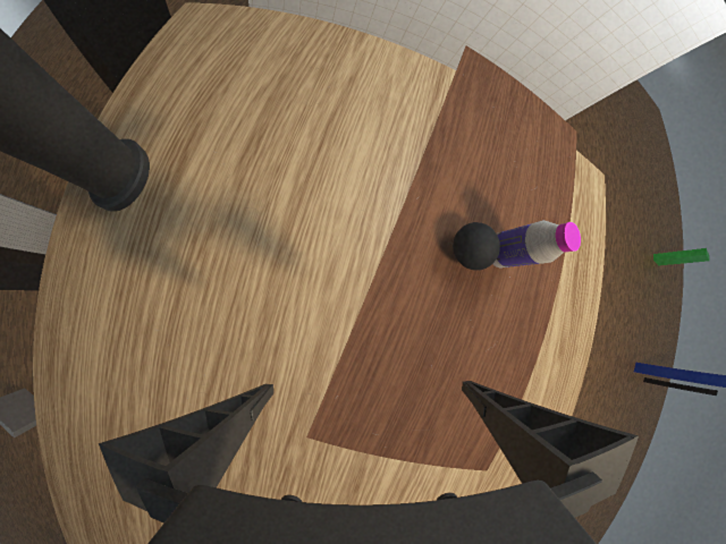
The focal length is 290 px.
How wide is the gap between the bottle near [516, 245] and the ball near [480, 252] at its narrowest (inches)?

0.3 inches

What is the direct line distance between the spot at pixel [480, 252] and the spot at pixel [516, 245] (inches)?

2.0 inches

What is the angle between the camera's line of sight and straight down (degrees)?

13 deg

